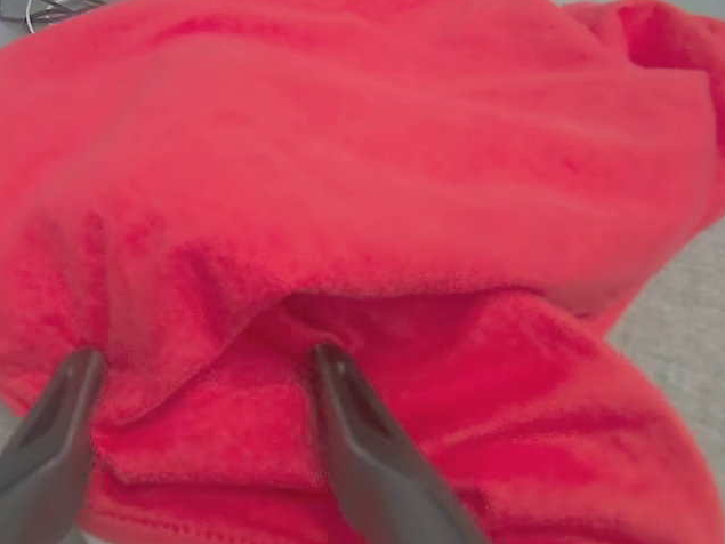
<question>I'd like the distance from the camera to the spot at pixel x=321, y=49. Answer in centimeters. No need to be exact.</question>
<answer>15</answer>
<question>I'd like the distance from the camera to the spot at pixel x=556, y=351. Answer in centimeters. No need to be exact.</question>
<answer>11</answer>
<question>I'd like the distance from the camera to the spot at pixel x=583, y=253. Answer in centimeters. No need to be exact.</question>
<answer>12</answer>
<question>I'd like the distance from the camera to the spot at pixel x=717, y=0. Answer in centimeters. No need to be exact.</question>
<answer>53</answer>
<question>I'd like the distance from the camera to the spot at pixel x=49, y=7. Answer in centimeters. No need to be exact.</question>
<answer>93</answer>
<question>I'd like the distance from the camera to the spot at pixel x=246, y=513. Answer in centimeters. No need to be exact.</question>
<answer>10</answer>
